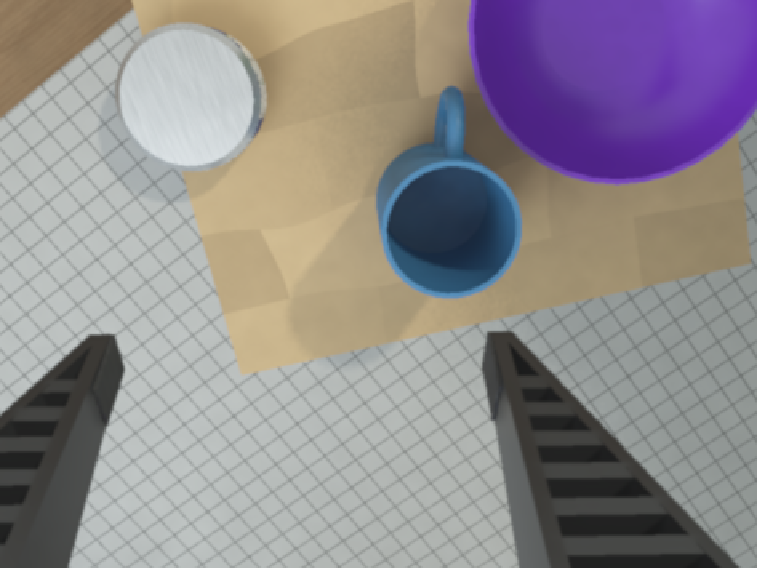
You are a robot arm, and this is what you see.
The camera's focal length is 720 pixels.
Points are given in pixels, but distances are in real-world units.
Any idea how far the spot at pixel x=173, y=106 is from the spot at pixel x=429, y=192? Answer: 16.6 cm
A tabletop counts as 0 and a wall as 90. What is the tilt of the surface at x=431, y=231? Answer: 0°
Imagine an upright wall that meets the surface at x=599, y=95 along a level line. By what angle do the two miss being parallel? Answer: 84°
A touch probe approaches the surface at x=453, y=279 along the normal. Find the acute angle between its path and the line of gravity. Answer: 90°
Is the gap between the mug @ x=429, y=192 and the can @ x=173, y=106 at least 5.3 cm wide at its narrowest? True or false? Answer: true
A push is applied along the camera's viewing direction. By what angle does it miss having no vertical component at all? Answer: 73°
